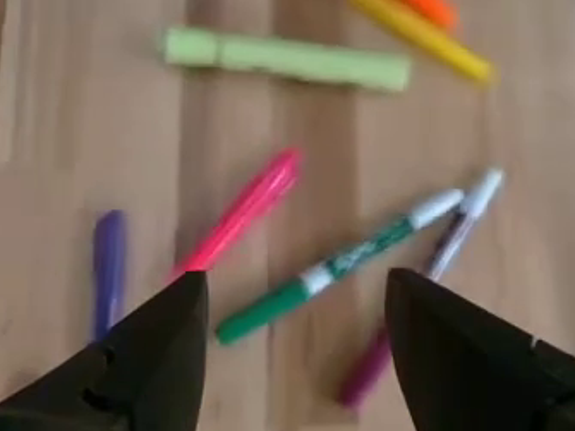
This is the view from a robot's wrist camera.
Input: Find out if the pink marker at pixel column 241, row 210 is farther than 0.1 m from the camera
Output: yes
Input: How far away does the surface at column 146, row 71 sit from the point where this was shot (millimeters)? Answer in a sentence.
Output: The camera sees the surface at column 146, row 71 at a depth of 268 mm.
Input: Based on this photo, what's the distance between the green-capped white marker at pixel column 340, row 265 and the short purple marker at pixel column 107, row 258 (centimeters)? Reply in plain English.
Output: Straight-line distance, the green-capped white marker at pixel column 340, row 265 to the short purple marker at pixel column 107, row 258: 10.7 cm.
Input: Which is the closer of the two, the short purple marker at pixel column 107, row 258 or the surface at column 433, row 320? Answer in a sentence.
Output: Between the surface at column 433, row 320 and the short purple marker at pixel column 107, row 258, the nearer to the camera turns out to be the surface at column 433, row 320.
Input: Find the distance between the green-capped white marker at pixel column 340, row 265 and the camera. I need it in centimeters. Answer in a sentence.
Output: The camera is separated from the green-capped white marker at pixel column 340, row 265 by 26.2 cm.
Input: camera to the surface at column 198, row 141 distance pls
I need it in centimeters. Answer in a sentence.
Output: Relative to the camera, the surface at column 198, row 141 sits at a depth of 26.8 cm.
